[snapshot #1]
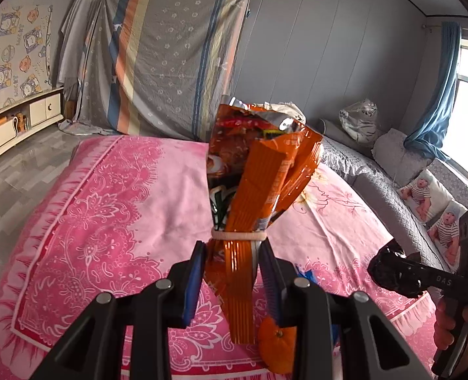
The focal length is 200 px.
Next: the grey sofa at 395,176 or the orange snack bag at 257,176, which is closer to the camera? orange snack bag
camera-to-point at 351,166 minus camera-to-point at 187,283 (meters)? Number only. 1.264
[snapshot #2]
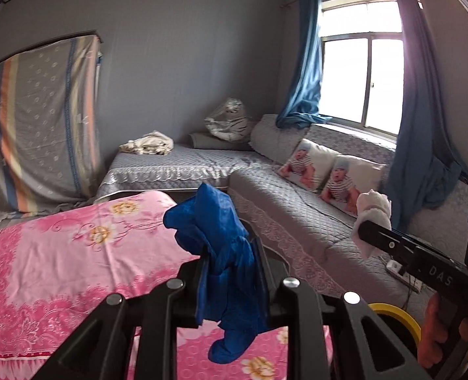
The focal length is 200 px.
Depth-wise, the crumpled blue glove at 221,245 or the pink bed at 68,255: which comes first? crumpled blue glove
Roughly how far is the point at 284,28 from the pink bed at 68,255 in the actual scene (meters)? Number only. 3.337
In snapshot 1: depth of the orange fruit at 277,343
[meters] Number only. 0.137
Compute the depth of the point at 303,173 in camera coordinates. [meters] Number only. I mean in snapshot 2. 1.413
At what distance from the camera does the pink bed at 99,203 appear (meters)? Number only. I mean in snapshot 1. 0.248
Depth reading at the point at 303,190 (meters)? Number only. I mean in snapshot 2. 1.333
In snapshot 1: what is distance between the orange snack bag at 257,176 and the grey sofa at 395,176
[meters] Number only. 2.085
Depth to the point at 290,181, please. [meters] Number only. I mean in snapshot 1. 0.105
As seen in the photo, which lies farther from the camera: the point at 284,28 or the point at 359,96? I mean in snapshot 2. point at 284,28
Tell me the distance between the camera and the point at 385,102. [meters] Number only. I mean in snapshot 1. 1.812
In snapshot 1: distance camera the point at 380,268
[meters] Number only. 0.196
